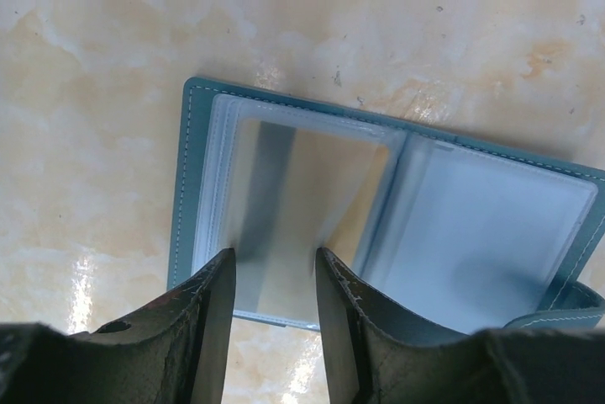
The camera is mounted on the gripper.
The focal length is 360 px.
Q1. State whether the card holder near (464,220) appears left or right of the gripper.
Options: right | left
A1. right

